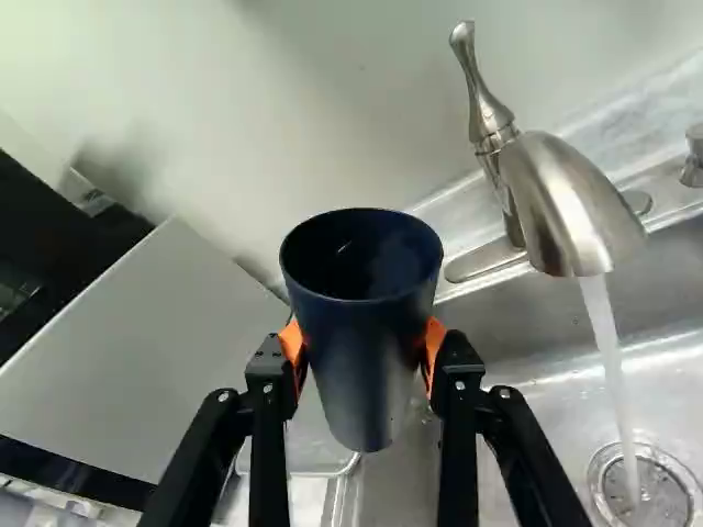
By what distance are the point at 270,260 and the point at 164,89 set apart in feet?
1.12

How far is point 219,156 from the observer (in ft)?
1.48

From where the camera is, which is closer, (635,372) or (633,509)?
(633,509)

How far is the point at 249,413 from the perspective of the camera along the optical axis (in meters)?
0.12

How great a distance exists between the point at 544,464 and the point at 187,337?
1.497 ft

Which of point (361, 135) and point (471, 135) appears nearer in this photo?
point (471, 135)

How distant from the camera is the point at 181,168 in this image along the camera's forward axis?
1.558 ft

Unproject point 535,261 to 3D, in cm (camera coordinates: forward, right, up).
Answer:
(14.9, 9.9, 0.7)

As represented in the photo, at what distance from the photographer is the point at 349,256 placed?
164mm

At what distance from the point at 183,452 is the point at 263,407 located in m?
0.03

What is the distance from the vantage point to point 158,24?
33.8 centimetres

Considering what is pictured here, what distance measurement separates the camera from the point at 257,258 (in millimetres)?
603

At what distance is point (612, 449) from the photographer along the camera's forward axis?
340mm

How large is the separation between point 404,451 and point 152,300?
1.395 feet

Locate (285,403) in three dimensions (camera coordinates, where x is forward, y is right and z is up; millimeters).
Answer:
(128, -38, -64)

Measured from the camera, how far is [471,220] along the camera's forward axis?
0.45m

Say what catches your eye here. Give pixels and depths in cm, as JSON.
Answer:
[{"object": "round metal drain", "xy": [648, 490], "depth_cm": 29.8}]

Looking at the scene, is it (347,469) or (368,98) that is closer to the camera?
(347,469)
